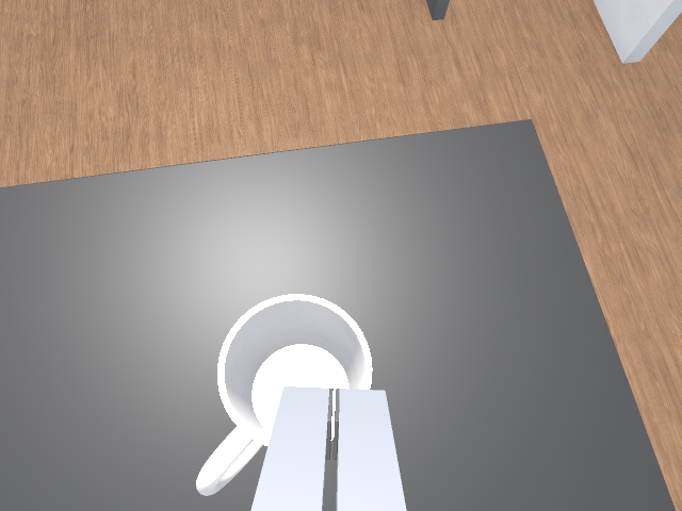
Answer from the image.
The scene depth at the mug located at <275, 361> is 33.3 cm.
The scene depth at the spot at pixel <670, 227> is 132.6 cm.
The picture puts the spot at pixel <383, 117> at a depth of 140.3 cm.
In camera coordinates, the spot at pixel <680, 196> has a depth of 136.1 cm.
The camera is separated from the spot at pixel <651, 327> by 122.7 cm.
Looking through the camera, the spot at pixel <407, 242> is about 37.2 cm away.
